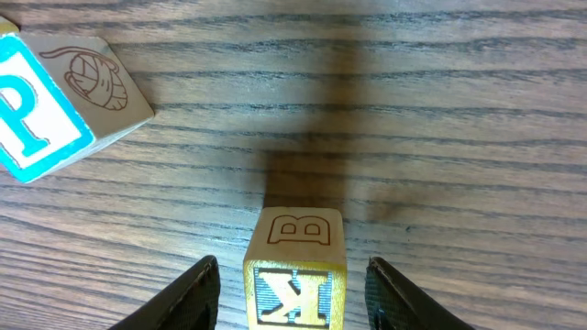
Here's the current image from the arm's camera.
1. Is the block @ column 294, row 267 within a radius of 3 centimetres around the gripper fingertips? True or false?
true
